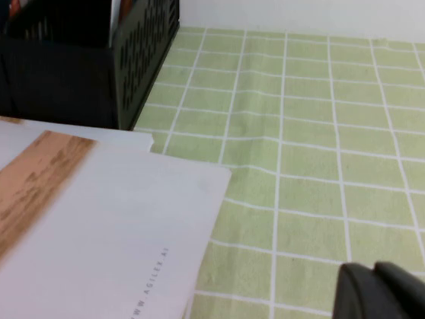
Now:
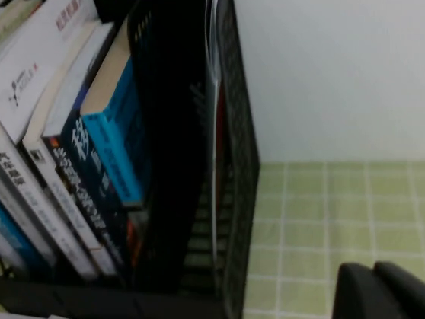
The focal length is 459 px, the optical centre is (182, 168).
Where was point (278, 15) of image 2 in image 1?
out of view
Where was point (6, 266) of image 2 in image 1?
out of view
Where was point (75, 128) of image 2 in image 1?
out of view
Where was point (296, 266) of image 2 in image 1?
[200, 100]
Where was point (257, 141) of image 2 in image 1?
out of view
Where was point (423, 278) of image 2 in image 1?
[329, 115]
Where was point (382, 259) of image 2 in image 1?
[290, 101]
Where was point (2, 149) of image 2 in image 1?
out of view
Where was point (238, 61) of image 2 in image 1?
out of view
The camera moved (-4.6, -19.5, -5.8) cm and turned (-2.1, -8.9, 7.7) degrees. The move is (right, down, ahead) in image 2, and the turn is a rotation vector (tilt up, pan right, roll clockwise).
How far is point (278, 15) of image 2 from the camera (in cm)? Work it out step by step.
Same point in image 1: out of view, so can't triangulate
Depth ≈ 49.0 cm
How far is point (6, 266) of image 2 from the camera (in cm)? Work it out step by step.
Same point in image 1: out of view, so can't triangulate
Depth ≈ 48.6 cm
